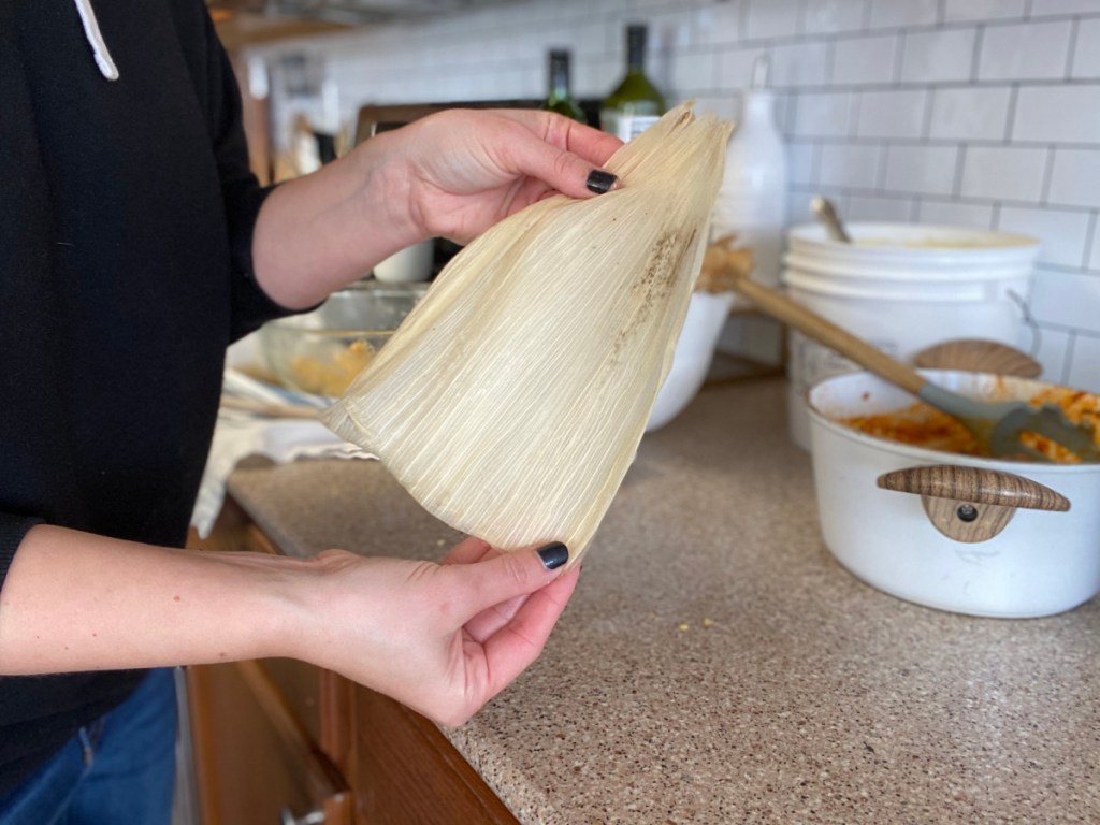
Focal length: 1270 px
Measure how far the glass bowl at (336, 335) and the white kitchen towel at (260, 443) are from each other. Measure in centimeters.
11.8 cm
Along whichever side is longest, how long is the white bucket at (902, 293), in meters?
0.216 m
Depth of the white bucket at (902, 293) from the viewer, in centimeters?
106.0 cm
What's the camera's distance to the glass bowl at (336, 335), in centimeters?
108.5 cm
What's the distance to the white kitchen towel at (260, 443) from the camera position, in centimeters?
110.6 cm
